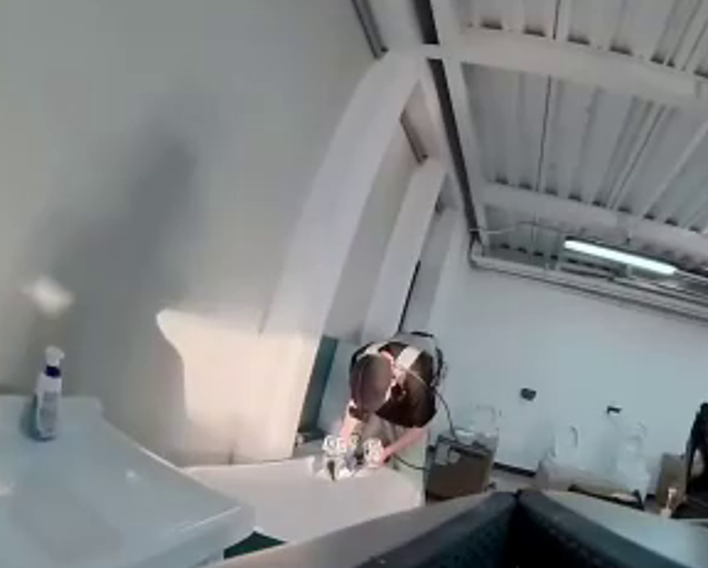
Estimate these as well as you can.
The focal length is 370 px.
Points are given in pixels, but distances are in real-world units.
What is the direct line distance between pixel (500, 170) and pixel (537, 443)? ~280.4 centimetres.
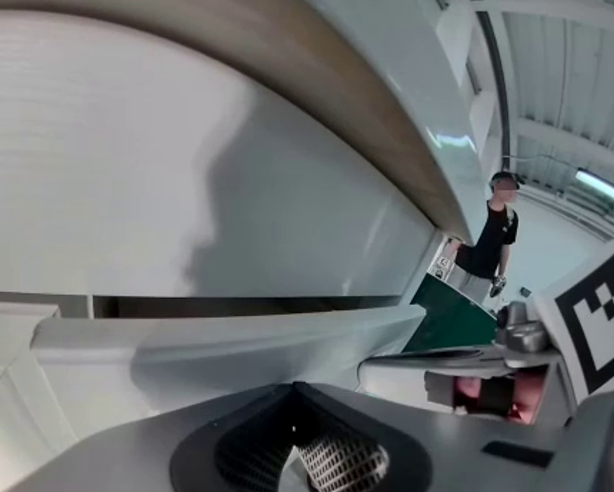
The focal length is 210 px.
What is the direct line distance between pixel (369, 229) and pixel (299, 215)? ~5.7 centimetres.
